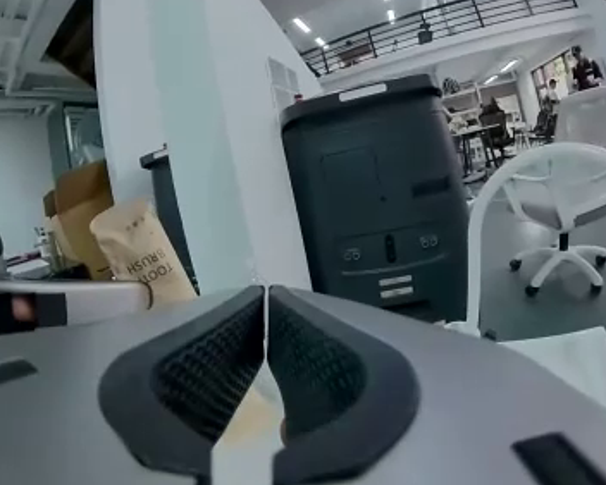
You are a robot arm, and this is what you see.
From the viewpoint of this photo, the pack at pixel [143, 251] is 0.17 metres away.
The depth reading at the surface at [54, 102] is 2.01 metres.
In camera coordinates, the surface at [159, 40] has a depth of 0.44 metres.
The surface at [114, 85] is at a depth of 0.96 metres.
